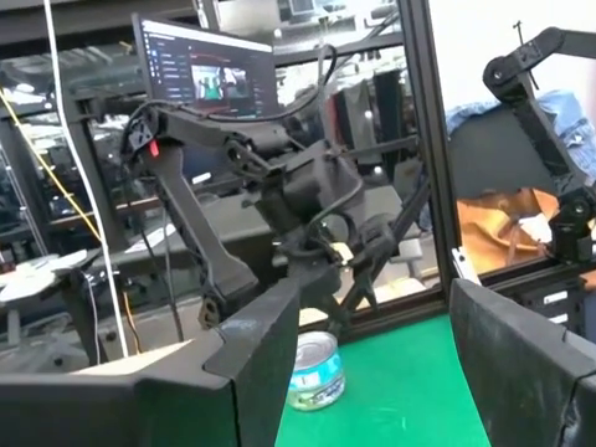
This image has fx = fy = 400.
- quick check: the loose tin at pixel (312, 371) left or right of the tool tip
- Left
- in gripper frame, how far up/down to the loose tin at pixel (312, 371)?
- Down: 27.7cm
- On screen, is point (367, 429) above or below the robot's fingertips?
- Below
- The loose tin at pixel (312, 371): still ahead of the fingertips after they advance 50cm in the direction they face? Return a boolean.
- False
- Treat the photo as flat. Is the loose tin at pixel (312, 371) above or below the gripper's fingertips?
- Below
